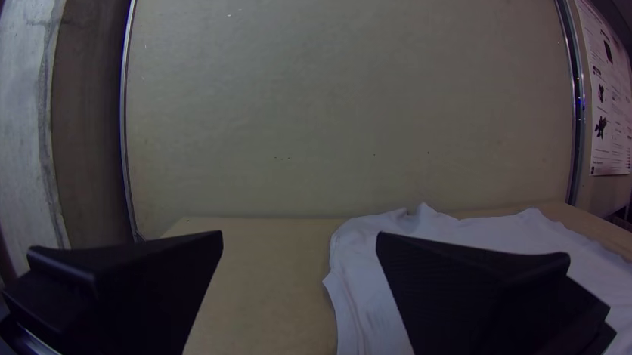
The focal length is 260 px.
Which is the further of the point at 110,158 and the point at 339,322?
the point at 110,158

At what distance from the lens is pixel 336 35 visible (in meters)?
0.507

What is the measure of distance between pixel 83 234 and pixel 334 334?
56.3cm

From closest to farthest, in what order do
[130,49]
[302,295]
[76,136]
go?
1. [302,295]
2. [76,136]
3. [130,49]

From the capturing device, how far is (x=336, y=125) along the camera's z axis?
1.821ft

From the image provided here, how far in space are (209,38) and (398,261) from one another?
0.573 meters

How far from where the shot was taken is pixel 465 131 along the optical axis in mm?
583

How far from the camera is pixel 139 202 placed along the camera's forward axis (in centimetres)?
55.3

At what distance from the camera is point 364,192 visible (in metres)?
0.595

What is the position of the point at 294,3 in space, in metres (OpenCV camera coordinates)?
(-0.041, -0.380, 0.478)

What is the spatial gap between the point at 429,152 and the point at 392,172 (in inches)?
4.25

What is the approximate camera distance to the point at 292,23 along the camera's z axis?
0.490 metres

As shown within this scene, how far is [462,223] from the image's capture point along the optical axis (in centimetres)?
49.7

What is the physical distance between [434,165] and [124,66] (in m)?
0.787

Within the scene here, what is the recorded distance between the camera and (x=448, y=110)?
22.36 inches

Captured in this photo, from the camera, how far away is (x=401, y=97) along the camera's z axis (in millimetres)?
552

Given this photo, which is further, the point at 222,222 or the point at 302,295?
the point at 222,222

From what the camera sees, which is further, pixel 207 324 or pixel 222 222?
pixel 222 222

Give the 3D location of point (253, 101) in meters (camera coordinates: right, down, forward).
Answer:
(-0.131, -0.161, 0.526)

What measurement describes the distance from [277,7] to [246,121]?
0.268 metres

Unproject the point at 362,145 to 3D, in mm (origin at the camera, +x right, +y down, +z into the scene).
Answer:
(103, -71, 570)

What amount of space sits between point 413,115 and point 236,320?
536mm

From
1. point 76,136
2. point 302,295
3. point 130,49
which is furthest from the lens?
point 130,49
